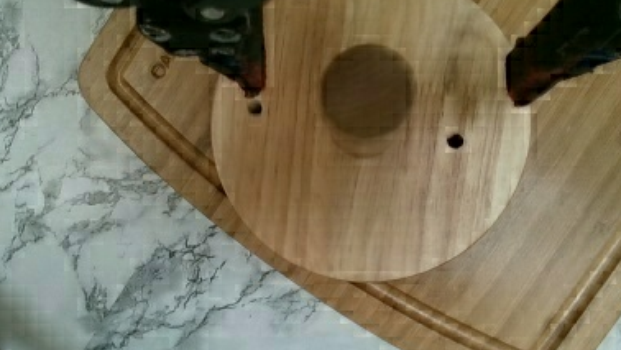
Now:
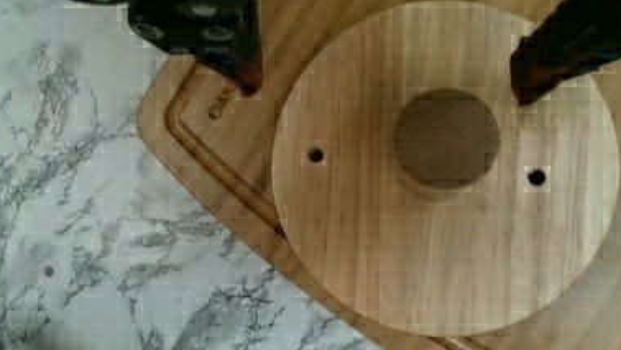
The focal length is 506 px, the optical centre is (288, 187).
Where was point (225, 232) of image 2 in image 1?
[169, 190]
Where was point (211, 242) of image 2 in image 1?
[154, 200]
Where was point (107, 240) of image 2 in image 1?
[49, 197]
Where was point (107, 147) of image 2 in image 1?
[49, 104]
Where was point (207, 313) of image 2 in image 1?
[150, 267]
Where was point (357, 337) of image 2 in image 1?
[293, 288]
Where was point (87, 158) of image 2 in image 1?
[29, 115]
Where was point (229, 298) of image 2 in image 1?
[171, 253]
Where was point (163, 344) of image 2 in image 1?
[106, 297]
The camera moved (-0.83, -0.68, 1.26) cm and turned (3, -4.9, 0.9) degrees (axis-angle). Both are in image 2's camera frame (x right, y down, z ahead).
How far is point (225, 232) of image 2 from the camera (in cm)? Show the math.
Match in image 1: (169, 190)
Lens distortion: small
Without the rotation = (169, 190) rotated by (-3, 4.9, -0.9) degrees = (214, 218)
Disparity in y = 218 - 232 = -14 px
Pixels from centre = 218 - 187 = 31 px
Depth = (focal length · move down - pixels from centre · move ahead) / disparity = (506 · (-0.68) - 31 · 1.26) / (-14) = (-344.08 - 39.06) / (-14) = -383.14 / (-14) = 27.4 cm
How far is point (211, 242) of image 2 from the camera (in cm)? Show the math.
Match in image 1: (154, 200)
Lens distortion: small
Without the rotation = (154, 200) rotated by (-3, 4.9, -0.9) degrees = (200, 228)
Disparity in y = 228 - 242 = -14 px
Pixels from centre = 228 - 187 = 41 px
Depth = (focal length · move down - pixels from centre · move ahead) / disparity = (506 · (-0.68) - 41 · 1.26) / (-14) = (-344.08 - 51.66) / (-14) = -395.74 / (-14) = 28.3 cm
